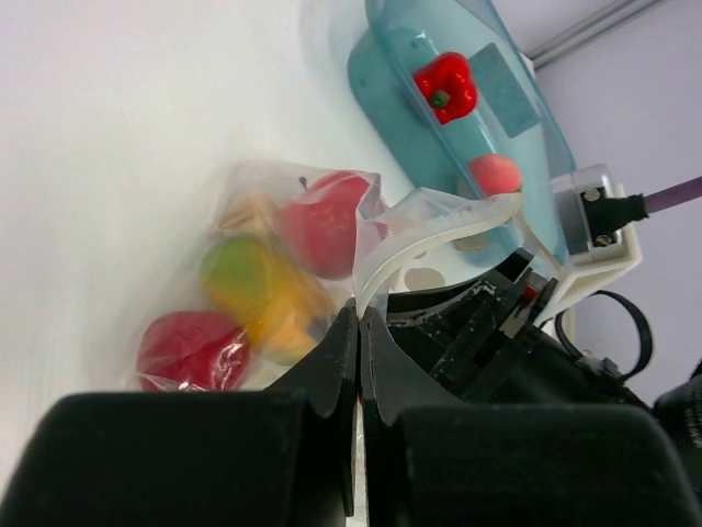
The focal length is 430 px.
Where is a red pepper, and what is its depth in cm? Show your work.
Pixel: (446, 87)
Edge pixels: (435, 59), (464, 116)
Span in the image = sqrt((464 - 435)**2 + (116 - 59)**2) = 64 px
Physical span ~ 7.0 cm
Depth = focal length * physical span / span in the image = 430 * 7.0 / 64 = 47.0 cm
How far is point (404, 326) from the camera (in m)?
0.20
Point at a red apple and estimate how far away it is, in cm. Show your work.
Pixel: (191, 350)
Edge pixels: (139, 351), (249, 351)
Span in the image = 249 - 139 = 110 px
Physical span ~ 6.7 cm
Depth = focal length * physical span / span in the image = 430 * 6.7 / 110 = 26.2 cm
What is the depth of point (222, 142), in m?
0.35
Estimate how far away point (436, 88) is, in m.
0.48
